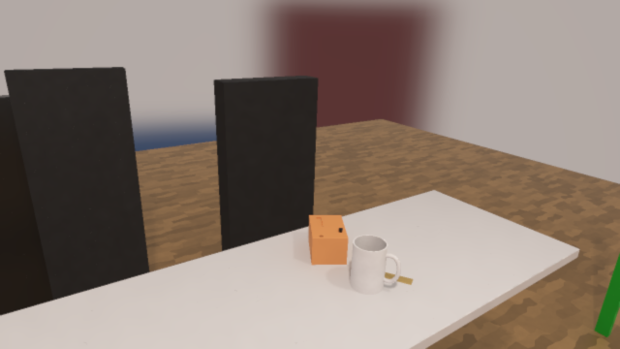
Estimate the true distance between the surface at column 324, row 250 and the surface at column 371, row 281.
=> 6.3 inches
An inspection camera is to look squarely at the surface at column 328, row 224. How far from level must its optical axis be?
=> 90 degrees
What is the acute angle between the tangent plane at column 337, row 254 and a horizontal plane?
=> 90 degrees
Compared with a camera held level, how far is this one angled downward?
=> 20 degrees
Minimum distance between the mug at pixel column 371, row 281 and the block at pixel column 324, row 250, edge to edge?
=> 2.1 inches
